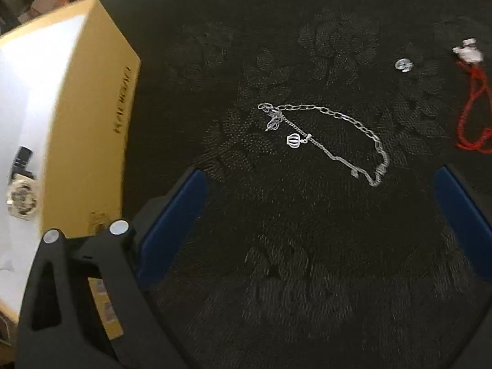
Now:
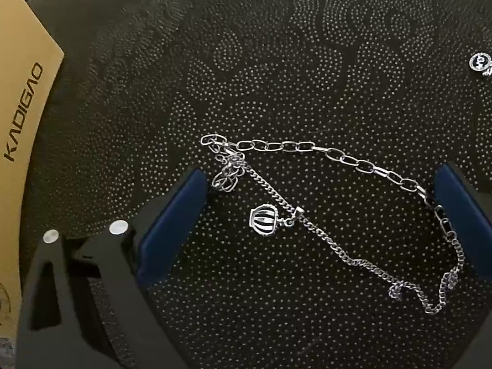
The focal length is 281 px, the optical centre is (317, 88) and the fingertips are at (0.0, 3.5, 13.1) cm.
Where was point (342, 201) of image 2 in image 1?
[328, 131]
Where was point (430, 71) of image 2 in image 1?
[372, 69]
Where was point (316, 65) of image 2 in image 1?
[314, 68]
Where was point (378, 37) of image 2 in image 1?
[345, 51]
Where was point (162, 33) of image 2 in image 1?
[220, 48]
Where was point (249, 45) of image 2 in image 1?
[277, 56]
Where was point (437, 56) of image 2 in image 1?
[377, 61]
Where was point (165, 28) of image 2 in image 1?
[222, 44]
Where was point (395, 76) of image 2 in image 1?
[353, 72]
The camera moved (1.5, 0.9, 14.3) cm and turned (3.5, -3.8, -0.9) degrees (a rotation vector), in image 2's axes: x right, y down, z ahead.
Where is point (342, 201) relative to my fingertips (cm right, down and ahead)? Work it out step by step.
Same point in image 1: (328, 131)
Lens distortion: too large to triangulate
Depth by eye ≈ 10.8 cm
Right of the camera ≈ 1.0 cm
Down from the camera ≈ 4.6 cm
Offset = (right, down, depth) - fingertips = (1.0, 4.6, 10.8) - (0.0, 3.5, 13.1) = (1.0, 1.1, -2.3) cm
Would closing now pinch that exact spot? yes
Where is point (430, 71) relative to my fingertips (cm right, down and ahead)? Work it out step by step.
Same point in image 1: (372, 69)
Lens distortion: too large to triangulate
Depth by eye ≈ 14.2 cm
Right of the camera ≈ 6.0 cm
Down from the camera ≈ -0.9 cm
Offset = (right, down, depth) - fingertips = (6.0, -0.9, 14.2) - (0.0, 3.5, 13.1) = (6.0, -4.4, 1.1) cm
Would closing now pinch that exact spot? no
